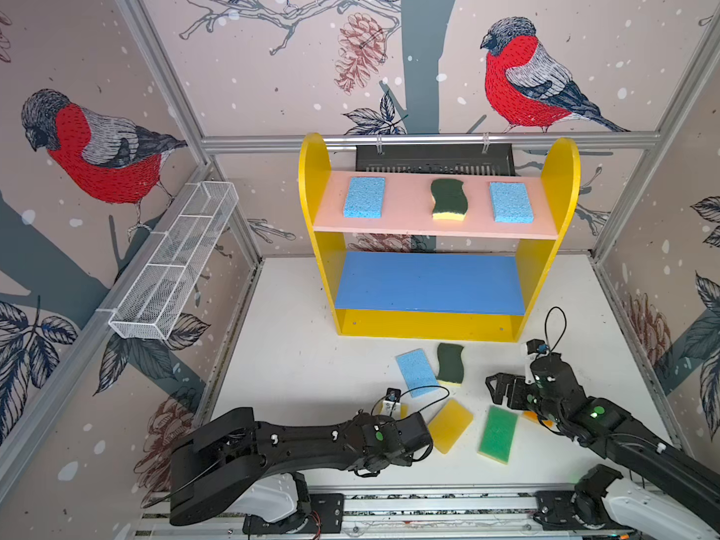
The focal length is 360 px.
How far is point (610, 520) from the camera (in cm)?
63.4
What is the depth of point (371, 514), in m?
0.760
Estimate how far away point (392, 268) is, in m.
0.992
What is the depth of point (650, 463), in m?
0.506
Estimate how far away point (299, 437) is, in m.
0.497
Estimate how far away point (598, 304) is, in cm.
111.8
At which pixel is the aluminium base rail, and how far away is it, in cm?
(354, 511), 76.2 cm
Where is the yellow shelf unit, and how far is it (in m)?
(449, 294), 0.961 m
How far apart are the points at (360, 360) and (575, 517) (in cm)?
59.4
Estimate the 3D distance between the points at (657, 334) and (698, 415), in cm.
21.8
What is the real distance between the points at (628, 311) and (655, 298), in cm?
14.6
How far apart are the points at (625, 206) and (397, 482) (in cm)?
101.8
